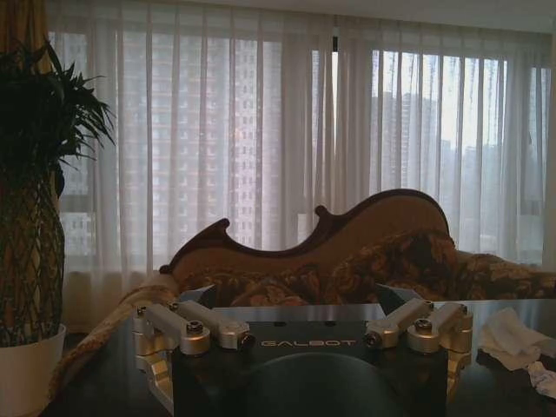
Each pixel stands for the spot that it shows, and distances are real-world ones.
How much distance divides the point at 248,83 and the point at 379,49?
3.469 feet

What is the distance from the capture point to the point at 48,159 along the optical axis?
5.339ft

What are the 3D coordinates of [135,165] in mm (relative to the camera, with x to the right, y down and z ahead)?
(-996, -331, 2363)

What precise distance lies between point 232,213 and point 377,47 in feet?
5.512

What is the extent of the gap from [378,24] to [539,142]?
1.664 meters

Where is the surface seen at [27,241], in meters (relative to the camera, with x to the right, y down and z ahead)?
(-1.182, 0.131, 1.595)

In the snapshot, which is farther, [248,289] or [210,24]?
[210,24]

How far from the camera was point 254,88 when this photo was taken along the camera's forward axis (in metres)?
2.452

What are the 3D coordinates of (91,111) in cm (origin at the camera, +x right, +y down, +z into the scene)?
(-99.9, -54.2, 181.3)

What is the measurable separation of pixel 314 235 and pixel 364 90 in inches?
51.96

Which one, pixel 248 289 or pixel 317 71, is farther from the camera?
pixel 317 71

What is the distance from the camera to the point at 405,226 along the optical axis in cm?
195.4

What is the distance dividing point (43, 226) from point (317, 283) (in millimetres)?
1353

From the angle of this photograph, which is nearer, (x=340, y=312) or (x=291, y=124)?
(x=340, y=312)

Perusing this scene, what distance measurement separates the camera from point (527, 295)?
1.315 m

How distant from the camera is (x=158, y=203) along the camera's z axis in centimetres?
239.3

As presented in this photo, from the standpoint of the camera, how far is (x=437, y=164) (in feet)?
8.872

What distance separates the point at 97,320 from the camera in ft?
7.715

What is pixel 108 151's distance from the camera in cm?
234.5

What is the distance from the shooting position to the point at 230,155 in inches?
96.47

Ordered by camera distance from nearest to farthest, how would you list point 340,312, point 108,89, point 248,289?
point 340,312
point 248,289
point 108,89

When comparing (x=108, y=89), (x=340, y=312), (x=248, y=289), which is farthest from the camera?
(x=108, y=89)

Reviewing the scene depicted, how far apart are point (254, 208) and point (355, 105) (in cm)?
109.8
